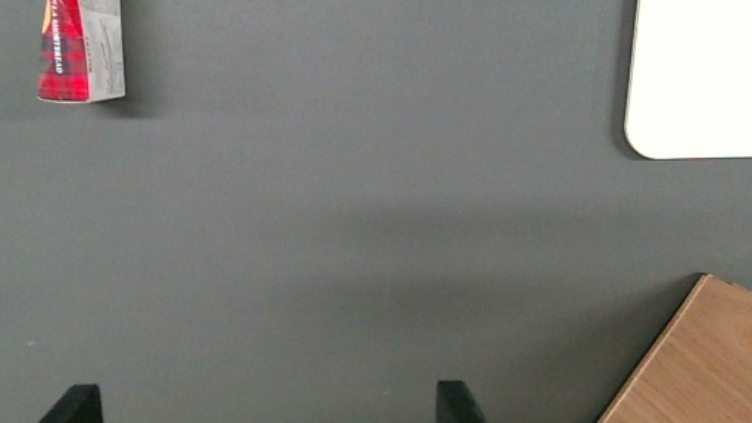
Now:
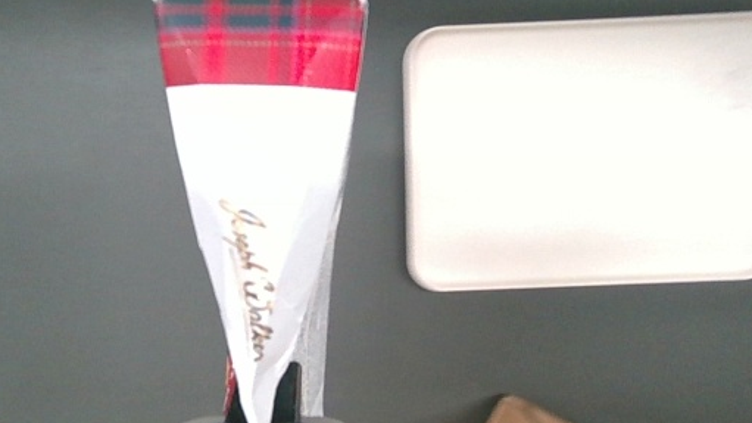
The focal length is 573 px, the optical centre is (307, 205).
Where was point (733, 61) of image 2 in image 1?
out of view
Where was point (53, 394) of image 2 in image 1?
[222, 267]
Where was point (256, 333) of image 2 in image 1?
moved
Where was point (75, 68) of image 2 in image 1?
out of view
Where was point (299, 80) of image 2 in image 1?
out of view
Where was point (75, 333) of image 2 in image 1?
[251, 201]
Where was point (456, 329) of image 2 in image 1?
[662, 202]
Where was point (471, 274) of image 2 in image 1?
[687, 142]
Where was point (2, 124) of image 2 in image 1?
out of view
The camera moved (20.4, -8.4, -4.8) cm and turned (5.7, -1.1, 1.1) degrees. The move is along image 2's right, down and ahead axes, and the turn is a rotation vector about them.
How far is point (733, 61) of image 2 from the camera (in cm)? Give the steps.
Match in image 1: out of view, so can't triangulate
Depth by eye ≈ 55.5 cm
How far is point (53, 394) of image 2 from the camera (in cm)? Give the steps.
Match in image 1: (222, 267)
Lens distortion: small
Corrected for the turn = (222, 267) rotated by (-5.7, 1.1, -1.1) degrees = (234, 327)
Shift in x = 234 - 53 = 181 px
Pixels from centre = 234 - 307 = -73 px
Depth = (focal length · move right - pixels from centre · move ahead) / shift = (573 · 20.4 - (-73) · (-4.8)) / 181 = (11689.2 - 350.4) / 181 = 11338.8 / 181 = 62.6 cm
